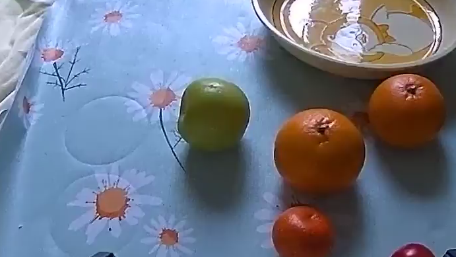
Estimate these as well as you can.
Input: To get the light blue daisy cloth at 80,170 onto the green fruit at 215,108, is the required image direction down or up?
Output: up
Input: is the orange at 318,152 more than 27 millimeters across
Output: yep
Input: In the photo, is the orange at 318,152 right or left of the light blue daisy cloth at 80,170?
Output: right
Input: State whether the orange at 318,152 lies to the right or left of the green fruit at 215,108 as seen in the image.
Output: right
